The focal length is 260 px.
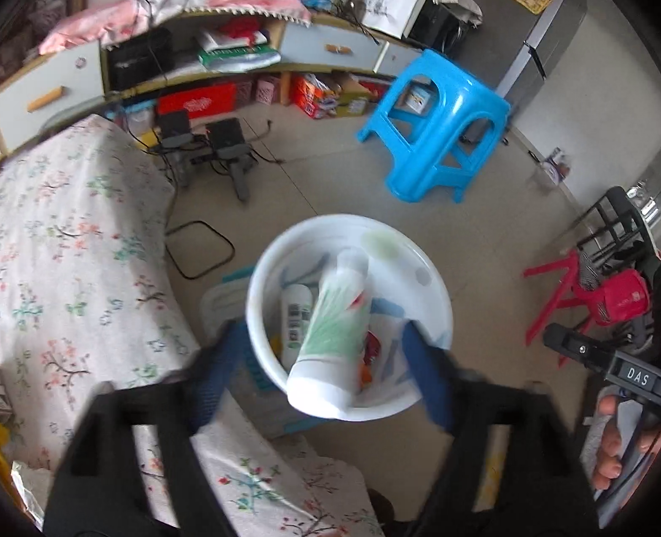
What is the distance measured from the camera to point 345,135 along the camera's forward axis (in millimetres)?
904

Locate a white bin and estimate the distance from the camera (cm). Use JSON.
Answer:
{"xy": [427, 283], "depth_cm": 25.7}

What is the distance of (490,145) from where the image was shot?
2.365 ft

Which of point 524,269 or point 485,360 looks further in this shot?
point 524,269

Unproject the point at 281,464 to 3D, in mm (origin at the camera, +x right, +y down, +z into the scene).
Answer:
(-32, 134, 137)

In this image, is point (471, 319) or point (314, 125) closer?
point (471, 319)

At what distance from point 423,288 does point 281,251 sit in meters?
0.151

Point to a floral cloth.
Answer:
(69, 254)

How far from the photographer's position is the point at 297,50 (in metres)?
0.641

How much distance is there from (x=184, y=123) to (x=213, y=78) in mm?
297

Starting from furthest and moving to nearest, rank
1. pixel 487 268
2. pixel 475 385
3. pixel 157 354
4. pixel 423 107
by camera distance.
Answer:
pixel 423 107, pixel 487 268, pixel 157 354, pixel 475 385

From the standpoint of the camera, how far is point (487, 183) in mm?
1171

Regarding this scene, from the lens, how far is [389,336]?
0.325m

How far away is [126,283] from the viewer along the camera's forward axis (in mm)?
149

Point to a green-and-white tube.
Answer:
(334, 330)

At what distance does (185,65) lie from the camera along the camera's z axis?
510 millimetres

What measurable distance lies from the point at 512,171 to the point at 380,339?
6.462 feet

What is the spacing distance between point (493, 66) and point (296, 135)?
4.068 ft

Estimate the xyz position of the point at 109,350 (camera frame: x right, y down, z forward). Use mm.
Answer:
(-150, 59, 123)

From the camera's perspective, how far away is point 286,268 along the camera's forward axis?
27.2cm
